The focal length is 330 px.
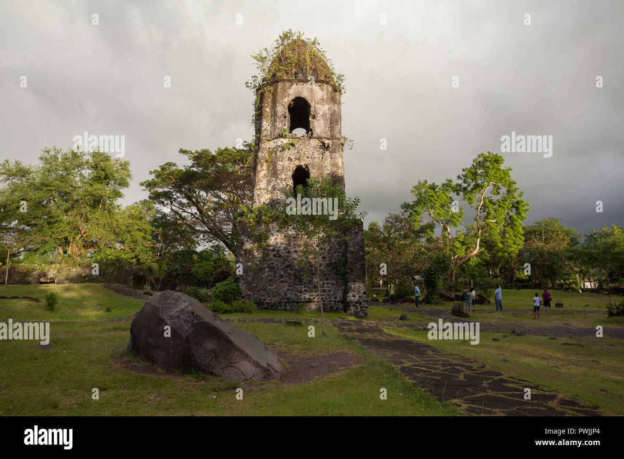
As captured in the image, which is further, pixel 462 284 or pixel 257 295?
pixel 462 284

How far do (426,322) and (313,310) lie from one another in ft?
16.1

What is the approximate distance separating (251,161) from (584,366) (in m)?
21.6

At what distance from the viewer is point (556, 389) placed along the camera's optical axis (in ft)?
15.3

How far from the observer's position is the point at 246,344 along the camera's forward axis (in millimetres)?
6000

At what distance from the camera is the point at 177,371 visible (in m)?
5.23

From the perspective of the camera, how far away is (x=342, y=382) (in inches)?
201

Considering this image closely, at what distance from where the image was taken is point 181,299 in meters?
5.83

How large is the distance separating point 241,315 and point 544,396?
35.6 ft

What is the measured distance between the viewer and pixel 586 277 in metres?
37.6

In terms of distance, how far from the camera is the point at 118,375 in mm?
4902

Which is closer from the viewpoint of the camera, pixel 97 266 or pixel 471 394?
pixel 471 394

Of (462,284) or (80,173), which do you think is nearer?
(80,173)

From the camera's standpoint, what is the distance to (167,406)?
401cm

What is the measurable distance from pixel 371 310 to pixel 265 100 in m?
12.2

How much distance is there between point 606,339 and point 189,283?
79.2 ft

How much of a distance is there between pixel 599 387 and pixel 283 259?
38.5 feet

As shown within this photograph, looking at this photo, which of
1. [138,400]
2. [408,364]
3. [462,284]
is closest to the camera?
[138,400]

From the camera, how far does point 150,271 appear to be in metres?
24.4

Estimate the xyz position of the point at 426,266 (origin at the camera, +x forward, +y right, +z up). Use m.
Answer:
(24.81, 8.71, -2.78)

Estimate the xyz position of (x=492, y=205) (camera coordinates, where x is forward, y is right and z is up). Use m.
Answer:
(28.83, 15.86, 2.09)

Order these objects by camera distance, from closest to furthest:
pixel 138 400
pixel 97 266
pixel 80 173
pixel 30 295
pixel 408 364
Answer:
pixel 138 400, pixel 408 364, pixel 30 295, pixel 97 266, pixel 80 173
